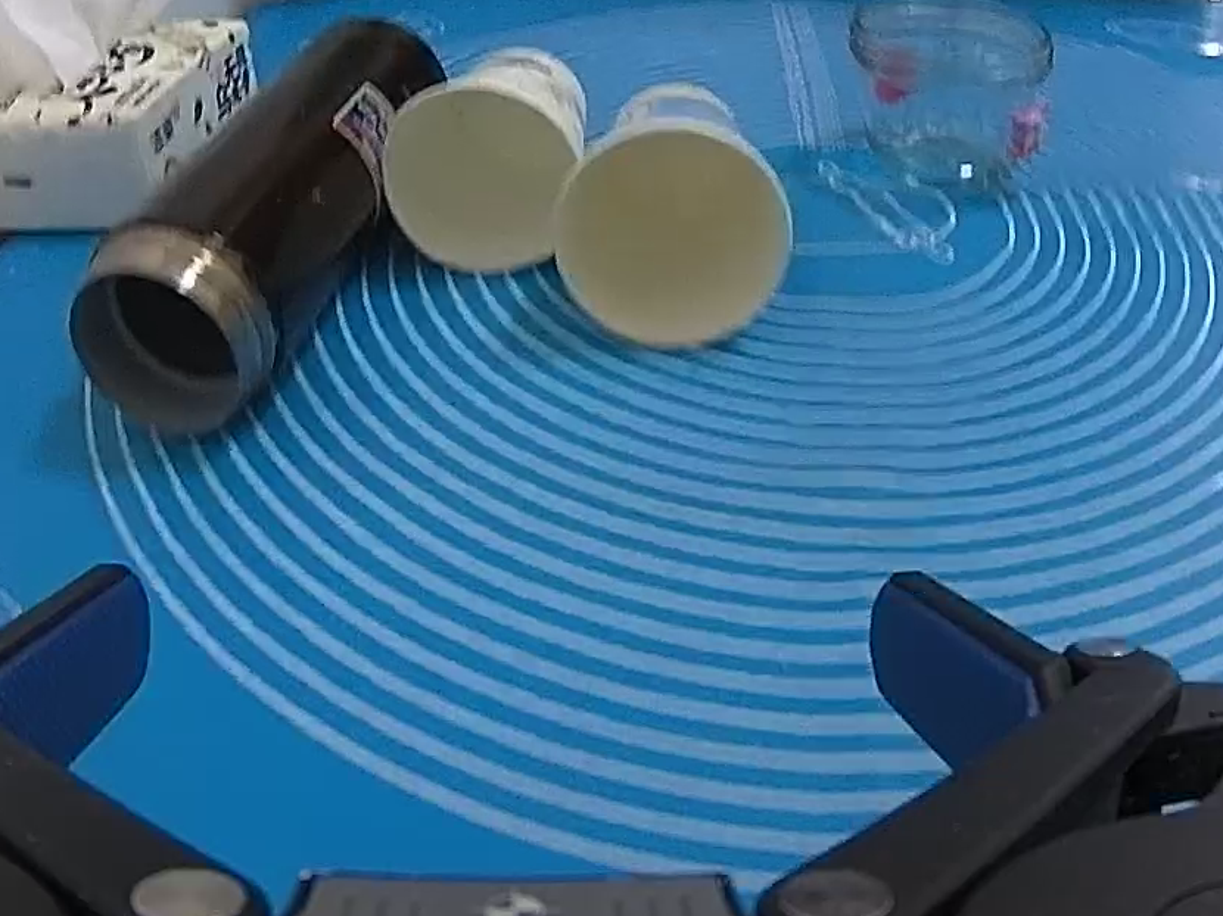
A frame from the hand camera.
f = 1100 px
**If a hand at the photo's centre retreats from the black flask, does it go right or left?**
right

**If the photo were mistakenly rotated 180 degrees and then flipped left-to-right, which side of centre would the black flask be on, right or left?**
left

